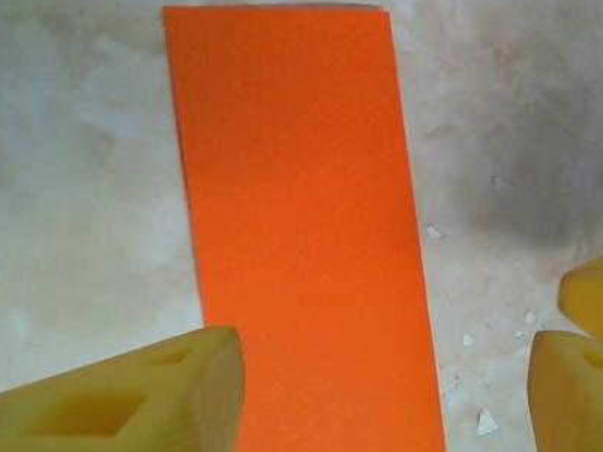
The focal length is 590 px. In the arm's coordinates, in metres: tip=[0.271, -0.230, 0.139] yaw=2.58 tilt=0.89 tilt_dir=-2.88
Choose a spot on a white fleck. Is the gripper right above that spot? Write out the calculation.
White fleck: pixel (486, 422)
Going straight down, the gripper lands at: (132, 292)
Error right in the picture: about 0.168 m
Error up in the picture: about -0.070 m
Picture right, in the arm's axes = (cos(yaw), sin(yaw)) = (cos(2.58), sin(2.58)) = (-0.846, 0.533)
Picture up, in the arm's axes = (-sin(yaw), cos(yaw)) = (-0.533, -0.846)
Move = error right * picture right + error up * picture up = 0.168 * (-0.846, 0.533) + (-0.070) * (-0.533, -0.846) = (-0.105, 0.149) m
Target = tip + move = (0.271, -0.230) + (-0.105, 0.149) = (0.166, -0.081) m
Length of the move = sqrt((-0.105)^2 + 0.149^2) = 0.182 m
Lined up (within 0.02 m)? 0.182 >= 0.02, so no
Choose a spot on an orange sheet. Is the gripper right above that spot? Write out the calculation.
Orange sheet: pixel (287, 92)
Going straight down, the gripper lands at: (132, 292)
Error right in the picture: about 0.052 m
Error up in the picture: about 0.073 m
Picture right, in the arm's axes = (cos(yaw), sin(yaw)) = (cos(2.58), sin(2.58)) = (-0.846, 0.533)
Picture up, in the arm's axes = (-sin(yaw), cos(yaw)) = (-0.533, -0.846)
Move = error right * picture right + error up * picture up = 0.052 * (-0.846, 0.533) + 0.073 * (-0.533, -0.846) = (-0.083, -0.034) m
Target = tip + move = (0.271, -0.230) + (-0.083, -0.034) = (0.188, -0.264) m
Length of the move = sqrt((-0.083)^2 + (-0.034)^2) = 0.090 m
Lined up (within 0.02 m)? 0.090 >= 0.02, so no
